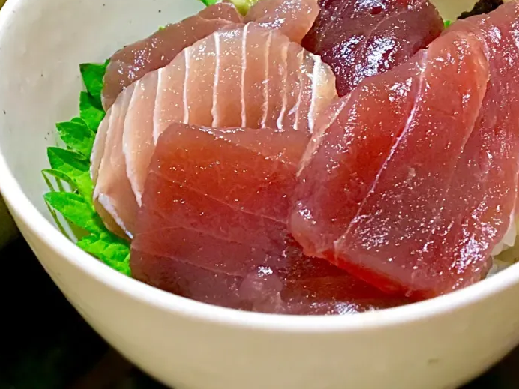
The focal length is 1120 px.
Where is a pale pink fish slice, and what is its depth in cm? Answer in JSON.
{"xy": [210, 102], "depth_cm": 24.2}
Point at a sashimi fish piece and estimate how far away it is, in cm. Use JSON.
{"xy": [445, 148], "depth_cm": 21.9}
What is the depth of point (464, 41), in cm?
23.6
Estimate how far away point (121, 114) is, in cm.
24.7
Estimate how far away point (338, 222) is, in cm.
21.2
